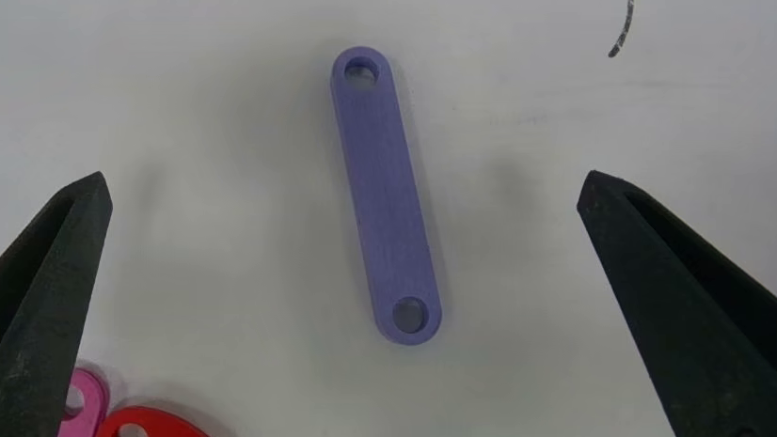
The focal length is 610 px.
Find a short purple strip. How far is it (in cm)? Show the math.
Pixel: (385, 195)
Opposite edges: (357, 47), (414, 345)
Apparent size = √((414 - 357)² + (345 - 47)²) = 303 px
Actual size ≈ 8.8 cm
Distance from the camera = focal length × actual size / apparent size = 610 × 8.8 / 303 = 17.7 cm
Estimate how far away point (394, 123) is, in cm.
17.7
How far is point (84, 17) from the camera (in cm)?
18.8
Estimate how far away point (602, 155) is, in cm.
18.8
